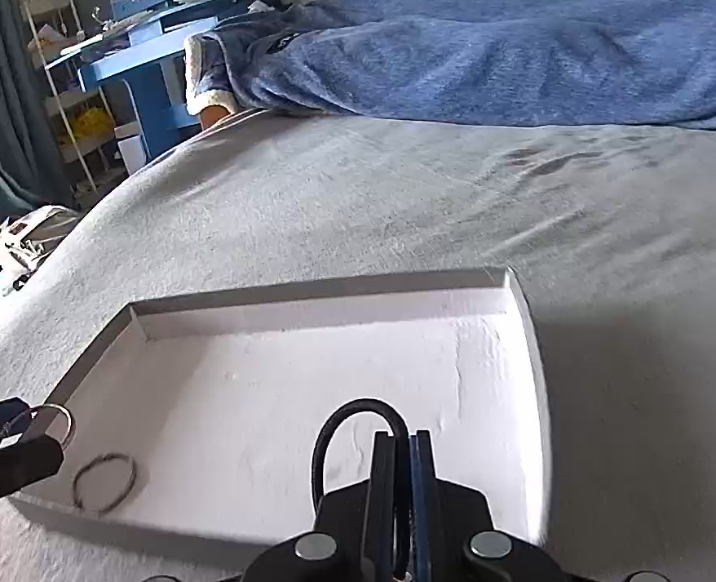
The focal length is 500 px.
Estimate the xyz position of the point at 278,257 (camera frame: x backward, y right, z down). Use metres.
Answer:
(-0.477, -0.076, -0.032)

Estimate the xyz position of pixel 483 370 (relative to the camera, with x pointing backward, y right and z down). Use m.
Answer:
(-0.281, 0.073, 0.045)

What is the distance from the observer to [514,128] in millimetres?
773

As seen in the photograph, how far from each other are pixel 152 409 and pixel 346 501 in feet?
0.854

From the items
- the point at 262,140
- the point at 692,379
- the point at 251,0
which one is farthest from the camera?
the point at 251,0

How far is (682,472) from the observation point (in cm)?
19.4

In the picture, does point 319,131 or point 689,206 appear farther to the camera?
point 319,131

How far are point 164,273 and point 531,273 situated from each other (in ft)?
1.178

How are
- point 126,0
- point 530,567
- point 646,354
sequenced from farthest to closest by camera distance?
point 126,0, point 646,354, point 530,567

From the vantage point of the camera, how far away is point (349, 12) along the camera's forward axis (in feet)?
3.711

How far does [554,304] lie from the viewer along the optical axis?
0.332m

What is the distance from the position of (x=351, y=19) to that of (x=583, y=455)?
3.870ft

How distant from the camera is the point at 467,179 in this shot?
1.806ft

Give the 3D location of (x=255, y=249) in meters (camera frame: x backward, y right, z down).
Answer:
(-0.502, -0.104, -0.043)

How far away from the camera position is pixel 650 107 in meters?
0.701

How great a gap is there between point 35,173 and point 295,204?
5.799ft

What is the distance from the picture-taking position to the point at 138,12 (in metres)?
1.574

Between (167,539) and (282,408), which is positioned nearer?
(167,539)

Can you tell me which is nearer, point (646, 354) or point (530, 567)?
point (530, 567)

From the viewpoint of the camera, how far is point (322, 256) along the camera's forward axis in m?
0.461

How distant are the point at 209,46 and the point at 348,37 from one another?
29.6 cm

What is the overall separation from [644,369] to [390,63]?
0.817 meters

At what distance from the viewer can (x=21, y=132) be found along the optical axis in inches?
65.16
